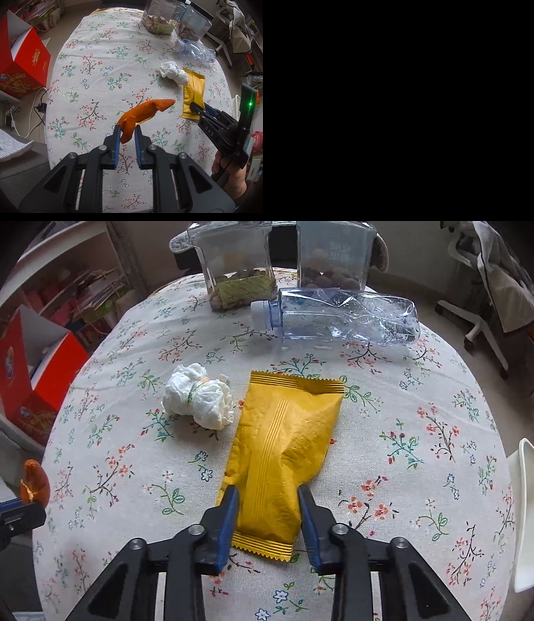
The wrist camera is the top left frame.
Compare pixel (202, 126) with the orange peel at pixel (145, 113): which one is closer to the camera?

The orange peel at pixel (145, 113) is closest.

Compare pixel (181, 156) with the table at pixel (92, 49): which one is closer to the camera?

Pixel (181, 156) is closest.

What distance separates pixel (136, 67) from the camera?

About 21.2 centimetres from the camera.

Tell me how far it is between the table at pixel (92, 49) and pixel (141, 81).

Around 14.7 centimetres, point to point.

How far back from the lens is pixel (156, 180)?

I'd estimate 4.3 centimetres.

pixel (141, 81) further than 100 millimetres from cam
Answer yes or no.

Yes

